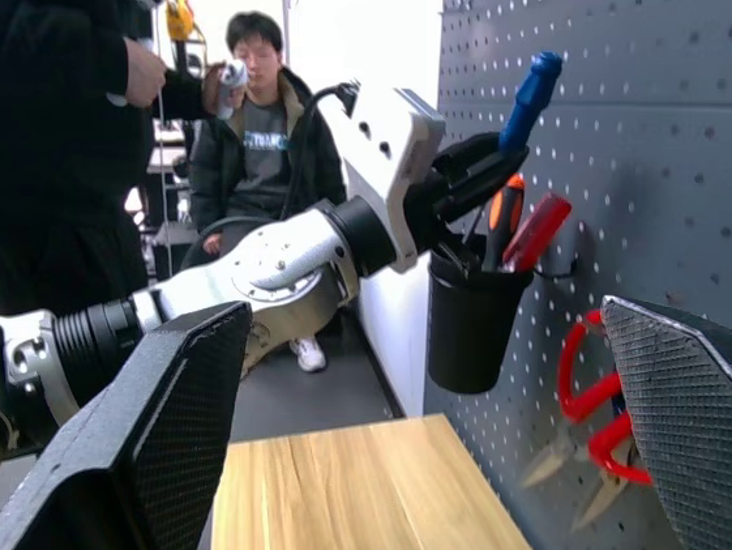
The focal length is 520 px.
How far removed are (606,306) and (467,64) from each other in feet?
1.603

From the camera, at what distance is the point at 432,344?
0.445 m

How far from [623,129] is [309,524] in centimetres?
44.3

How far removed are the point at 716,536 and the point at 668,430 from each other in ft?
0.055

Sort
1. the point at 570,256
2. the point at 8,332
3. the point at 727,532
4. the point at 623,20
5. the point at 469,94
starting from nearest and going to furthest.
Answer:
the point at 727,532 → the point at 8,332 → the point at 623,20 → the point at 570,256 → the point at 469,94

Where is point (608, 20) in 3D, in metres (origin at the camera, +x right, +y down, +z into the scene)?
(0.156, -0.164, 0.322)

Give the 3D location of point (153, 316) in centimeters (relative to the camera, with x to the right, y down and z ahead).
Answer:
(-11.1, 2.2, 26.7)

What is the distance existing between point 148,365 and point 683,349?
81 millimetres

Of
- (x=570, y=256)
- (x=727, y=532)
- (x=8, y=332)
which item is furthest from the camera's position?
(x=570, y=256)

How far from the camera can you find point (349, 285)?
0.972 ft

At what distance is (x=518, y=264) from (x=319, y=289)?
0.569 feet

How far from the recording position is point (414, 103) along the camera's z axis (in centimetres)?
25.4

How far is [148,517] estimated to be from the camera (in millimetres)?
63

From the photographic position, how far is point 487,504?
1.672 ft

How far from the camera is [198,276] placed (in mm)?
282

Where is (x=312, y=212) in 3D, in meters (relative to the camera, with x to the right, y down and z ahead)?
(-0.031, -0.037, 0.303)

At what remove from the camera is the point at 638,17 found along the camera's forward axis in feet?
0.976

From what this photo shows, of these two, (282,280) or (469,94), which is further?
(469,94)

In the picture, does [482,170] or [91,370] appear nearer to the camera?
[91,370]

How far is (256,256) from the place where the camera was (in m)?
0.282

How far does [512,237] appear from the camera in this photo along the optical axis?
0.394m

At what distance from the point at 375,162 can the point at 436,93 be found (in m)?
0.391

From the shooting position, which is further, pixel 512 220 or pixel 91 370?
pixel 512 220
